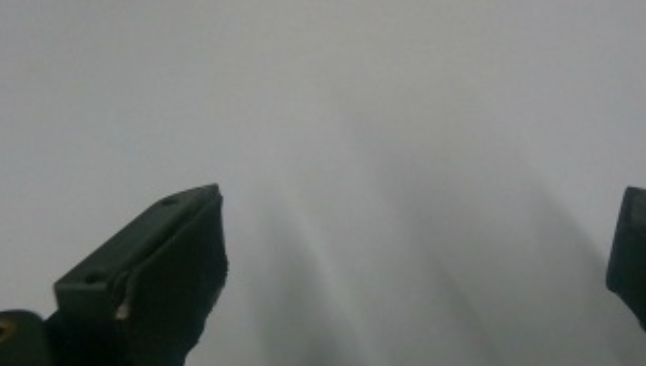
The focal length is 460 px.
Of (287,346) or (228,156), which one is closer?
(287,346)

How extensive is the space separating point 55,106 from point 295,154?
9.3 cm

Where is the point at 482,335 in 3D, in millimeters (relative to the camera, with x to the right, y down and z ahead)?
(46, 44, 127)

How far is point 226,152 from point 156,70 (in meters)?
0.051

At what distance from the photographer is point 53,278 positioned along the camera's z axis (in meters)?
0.146

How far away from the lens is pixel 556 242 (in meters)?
0.139

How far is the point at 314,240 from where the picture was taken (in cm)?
14.5

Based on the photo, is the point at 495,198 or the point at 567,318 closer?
the point at 567,318

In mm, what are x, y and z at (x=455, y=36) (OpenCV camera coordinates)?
(56, -62, 188)

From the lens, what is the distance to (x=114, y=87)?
0.184 meters

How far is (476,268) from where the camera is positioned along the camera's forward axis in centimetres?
13.7

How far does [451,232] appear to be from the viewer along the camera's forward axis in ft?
0.471

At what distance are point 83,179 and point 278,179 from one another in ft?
0.217

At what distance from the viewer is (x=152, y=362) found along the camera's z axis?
0.070 m

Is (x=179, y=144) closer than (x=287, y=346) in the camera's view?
No

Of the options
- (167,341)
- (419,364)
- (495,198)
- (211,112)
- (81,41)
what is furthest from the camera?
(81,41)

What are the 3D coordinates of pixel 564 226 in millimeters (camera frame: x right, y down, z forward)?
(79, 14, 142)

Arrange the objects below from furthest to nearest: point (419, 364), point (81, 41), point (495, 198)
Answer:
point (81, 41) > point (495, 198) > point (419, 364)

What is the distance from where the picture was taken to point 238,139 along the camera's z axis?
167 millimetres

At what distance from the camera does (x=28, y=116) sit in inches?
7.04

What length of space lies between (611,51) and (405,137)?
10.0 centimetres

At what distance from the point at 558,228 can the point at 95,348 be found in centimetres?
13.2

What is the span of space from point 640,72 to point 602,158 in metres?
0.050
